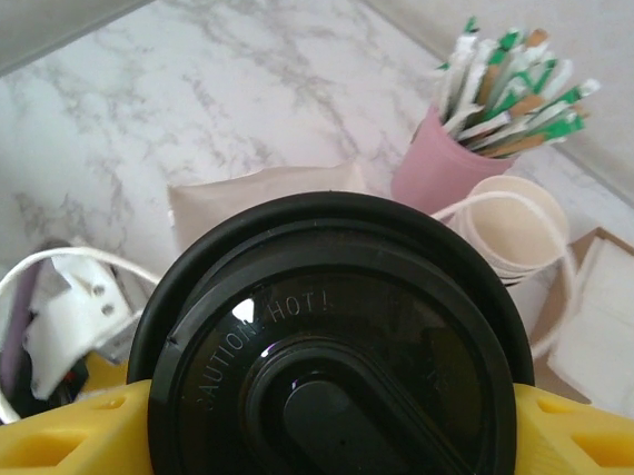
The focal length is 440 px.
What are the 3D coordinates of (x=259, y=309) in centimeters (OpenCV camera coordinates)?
(-1.1, 1.4, 8.2)

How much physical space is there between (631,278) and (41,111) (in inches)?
30.11

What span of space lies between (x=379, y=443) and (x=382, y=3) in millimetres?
786

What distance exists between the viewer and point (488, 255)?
350 mm

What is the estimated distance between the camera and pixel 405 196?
1.817ft

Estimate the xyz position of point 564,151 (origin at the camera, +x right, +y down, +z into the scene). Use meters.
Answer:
(0.378, -0.131, 0.657)

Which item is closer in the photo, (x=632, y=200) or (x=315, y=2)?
(x=632, y=200)

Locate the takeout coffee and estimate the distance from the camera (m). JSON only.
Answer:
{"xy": [328, 357], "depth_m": 0.079}

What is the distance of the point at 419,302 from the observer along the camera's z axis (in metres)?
0.082

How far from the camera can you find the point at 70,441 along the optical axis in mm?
72

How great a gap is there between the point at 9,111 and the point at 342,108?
431mm

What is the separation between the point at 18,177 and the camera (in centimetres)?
52.4

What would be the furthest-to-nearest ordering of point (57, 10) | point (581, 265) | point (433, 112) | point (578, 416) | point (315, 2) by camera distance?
point (315, 2), point (57, 10), point (581, 265), point (433, 112), point (578, 416)

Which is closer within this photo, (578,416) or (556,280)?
(578,416)

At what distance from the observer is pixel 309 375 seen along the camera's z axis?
0.080 m

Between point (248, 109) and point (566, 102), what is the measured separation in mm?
397

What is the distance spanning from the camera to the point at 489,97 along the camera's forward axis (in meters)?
0.406

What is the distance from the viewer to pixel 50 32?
625mm
